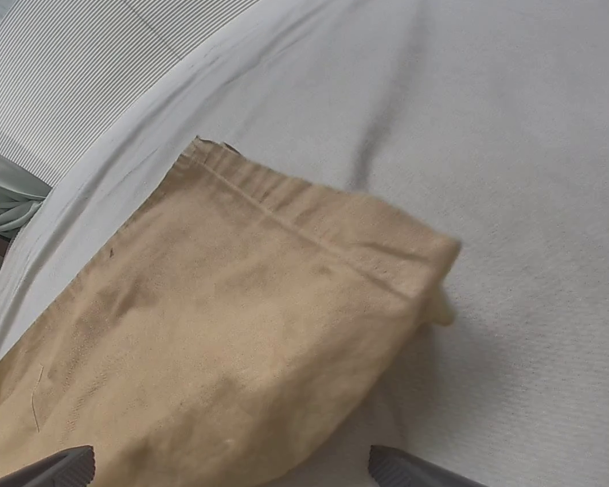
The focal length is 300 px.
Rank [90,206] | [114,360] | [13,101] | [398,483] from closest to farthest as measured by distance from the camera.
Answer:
[398,483], [114,360], [90,206], [13,101]

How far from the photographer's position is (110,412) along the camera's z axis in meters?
0.104

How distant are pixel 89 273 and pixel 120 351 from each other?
0.458ft

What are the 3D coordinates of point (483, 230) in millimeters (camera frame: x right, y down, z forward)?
(72, -7, 116)

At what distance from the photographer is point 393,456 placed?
7.2cm

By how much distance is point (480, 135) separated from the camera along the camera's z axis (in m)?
0.143

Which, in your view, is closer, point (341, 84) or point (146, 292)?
point (146, 292)

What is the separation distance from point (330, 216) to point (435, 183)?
0.061 meters

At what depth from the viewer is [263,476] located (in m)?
0.079

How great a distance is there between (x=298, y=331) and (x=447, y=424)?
5.9 cm

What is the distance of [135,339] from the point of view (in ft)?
0.474

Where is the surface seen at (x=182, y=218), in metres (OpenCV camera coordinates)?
(-0.087, -0.020, 0.206)

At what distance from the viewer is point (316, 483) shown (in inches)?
3.40

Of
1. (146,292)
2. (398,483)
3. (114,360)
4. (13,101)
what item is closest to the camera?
(398,483)

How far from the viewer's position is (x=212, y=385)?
8.6 cm

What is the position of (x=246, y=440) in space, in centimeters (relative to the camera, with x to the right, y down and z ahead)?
(-1.5, 5.7, 7.4)

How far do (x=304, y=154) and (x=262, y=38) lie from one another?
1.218 ft

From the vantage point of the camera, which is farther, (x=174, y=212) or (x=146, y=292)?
(x=174, y=212)

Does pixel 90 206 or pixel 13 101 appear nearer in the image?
pixel 90 206

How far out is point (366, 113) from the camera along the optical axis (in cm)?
19.3

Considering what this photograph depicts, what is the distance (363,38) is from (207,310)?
286 mm

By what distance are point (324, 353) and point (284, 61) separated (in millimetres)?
341

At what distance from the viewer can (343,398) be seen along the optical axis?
0.075 m
